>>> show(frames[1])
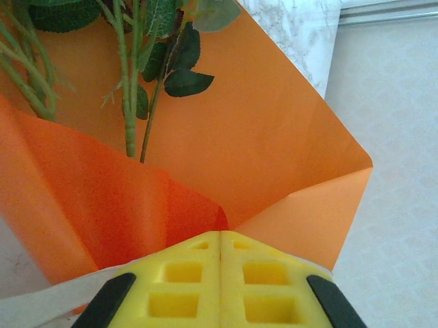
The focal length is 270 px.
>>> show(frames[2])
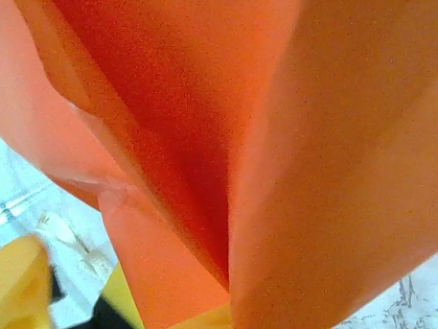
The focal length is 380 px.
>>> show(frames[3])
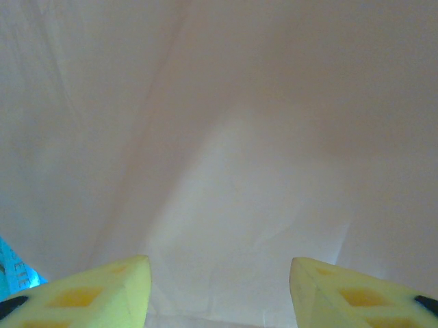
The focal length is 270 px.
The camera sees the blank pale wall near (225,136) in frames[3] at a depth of 6 in.
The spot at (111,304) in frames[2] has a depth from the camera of 8 in.
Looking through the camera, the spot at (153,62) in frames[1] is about 7 in away.
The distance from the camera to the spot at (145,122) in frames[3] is 6 in.
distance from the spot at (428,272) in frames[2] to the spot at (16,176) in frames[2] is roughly 21 in
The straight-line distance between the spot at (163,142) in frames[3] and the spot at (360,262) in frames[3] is 5 in.
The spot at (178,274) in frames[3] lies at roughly 8 in from the camera.
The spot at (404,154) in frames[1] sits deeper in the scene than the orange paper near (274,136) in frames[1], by 14 in.
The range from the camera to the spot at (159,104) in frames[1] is 9 in.
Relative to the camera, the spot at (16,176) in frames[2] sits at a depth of 21 in.
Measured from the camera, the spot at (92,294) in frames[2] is 25 in away.
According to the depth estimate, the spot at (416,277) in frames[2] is 5 in from the camera.
